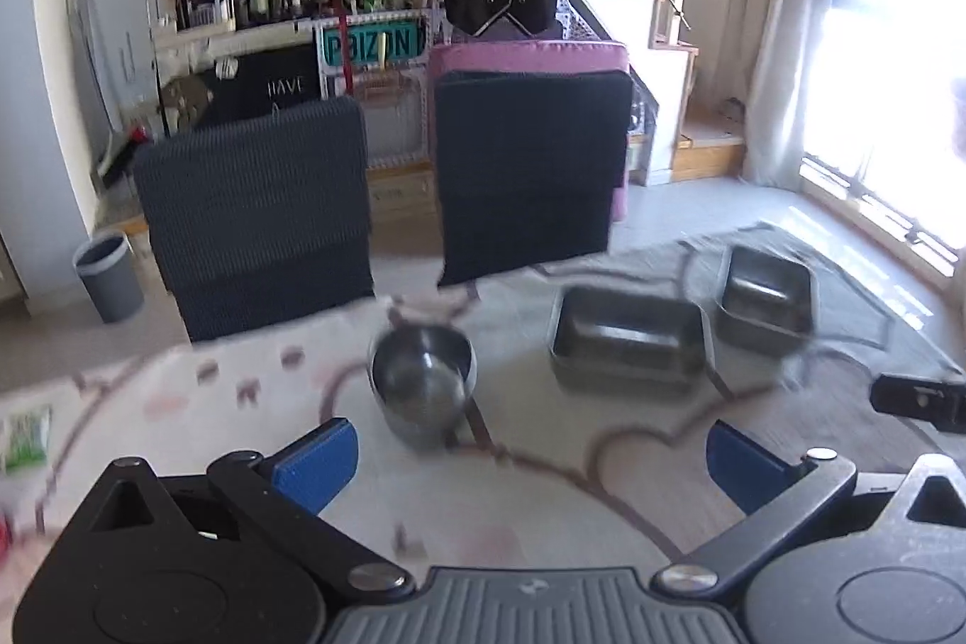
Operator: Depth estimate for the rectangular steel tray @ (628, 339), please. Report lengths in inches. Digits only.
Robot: 19.6
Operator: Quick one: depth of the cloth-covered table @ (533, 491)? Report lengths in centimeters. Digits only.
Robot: 36.8
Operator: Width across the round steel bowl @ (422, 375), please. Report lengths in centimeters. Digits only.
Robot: 8.1
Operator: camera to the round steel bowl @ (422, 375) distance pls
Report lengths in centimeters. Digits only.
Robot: 43.9
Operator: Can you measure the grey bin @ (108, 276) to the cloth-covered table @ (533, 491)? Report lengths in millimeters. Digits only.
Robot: 1812
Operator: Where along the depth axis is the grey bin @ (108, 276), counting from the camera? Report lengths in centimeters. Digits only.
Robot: 140.6
